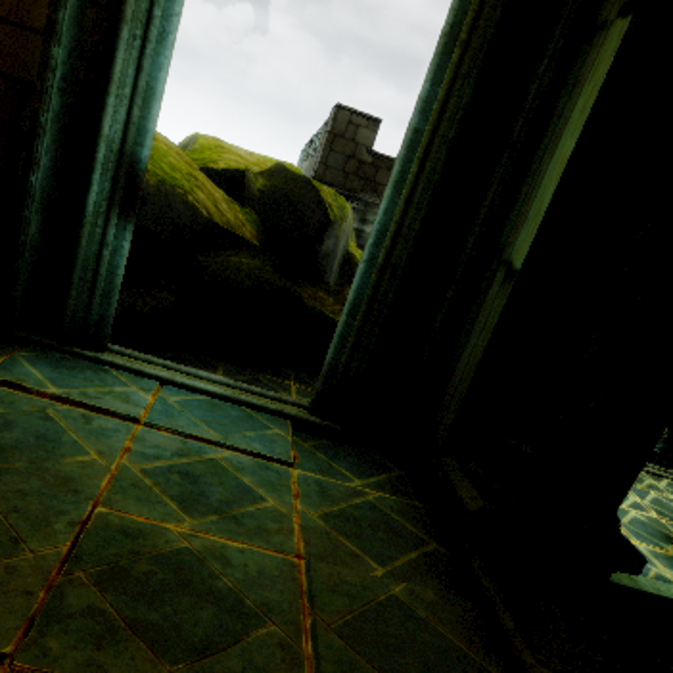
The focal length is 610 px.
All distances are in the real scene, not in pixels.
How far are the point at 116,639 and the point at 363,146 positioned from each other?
17.0 m

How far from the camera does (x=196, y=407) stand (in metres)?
4.56

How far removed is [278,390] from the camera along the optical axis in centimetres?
748

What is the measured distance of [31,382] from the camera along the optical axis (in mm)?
3973

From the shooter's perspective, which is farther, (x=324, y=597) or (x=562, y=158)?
(x=562, y=158)

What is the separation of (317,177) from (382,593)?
15978mm

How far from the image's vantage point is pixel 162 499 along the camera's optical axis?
10.5 feet

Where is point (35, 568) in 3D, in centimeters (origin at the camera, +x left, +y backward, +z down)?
(123, -231, 95)

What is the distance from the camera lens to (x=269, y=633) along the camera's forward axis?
2.48 m

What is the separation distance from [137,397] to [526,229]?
291 centimetres

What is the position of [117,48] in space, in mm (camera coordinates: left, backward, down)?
(1479, -4286, -1886)

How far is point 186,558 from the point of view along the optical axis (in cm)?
278

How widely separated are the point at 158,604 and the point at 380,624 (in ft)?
3.43

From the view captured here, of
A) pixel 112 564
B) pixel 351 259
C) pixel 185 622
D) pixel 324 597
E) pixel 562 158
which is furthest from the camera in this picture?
pixel 351 259

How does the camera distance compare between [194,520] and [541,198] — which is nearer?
[194,520]

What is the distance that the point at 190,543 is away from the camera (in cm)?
291

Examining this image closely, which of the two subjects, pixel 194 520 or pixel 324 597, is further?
pixel 194 520

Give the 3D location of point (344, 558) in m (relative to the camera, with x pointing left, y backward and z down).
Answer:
(-0.04, -3.28, 1.24)

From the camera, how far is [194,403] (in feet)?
15.2

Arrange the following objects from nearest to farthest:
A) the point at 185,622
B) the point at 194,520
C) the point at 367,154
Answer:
the point at 185,622 → the point at 194,520 → the point at 367,154

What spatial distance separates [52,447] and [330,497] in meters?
1.75

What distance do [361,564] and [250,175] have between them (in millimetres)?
8067

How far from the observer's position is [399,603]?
2.98m
